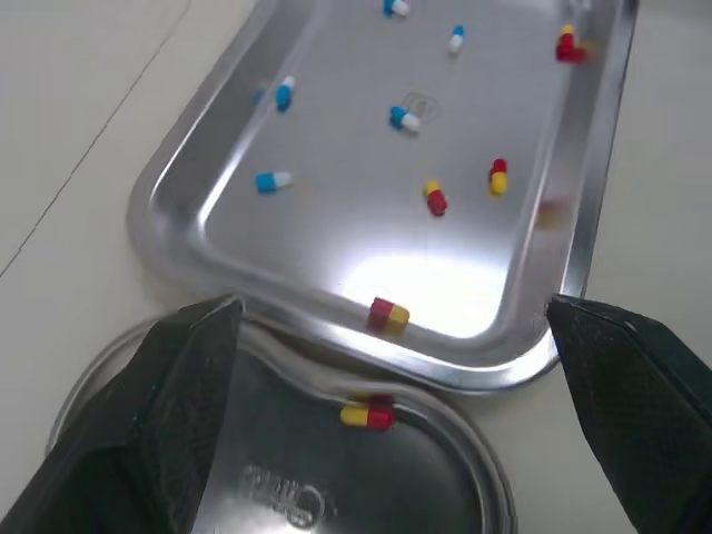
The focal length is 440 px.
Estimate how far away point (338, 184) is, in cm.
24.0
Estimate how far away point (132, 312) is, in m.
0.217
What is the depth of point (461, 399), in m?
0.192
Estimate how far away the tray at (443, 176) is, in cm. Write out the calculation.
Actual size ~ 21.7 cm
Edge pixels: (174, 127), (600, 205)
Apparent size = sqrt((600 - 174)**2 + (205 - 127)**2) = 433 px
Depth = focal length * actual size / apparent size = 440 * 21.7 / 433 = 22.1 cm
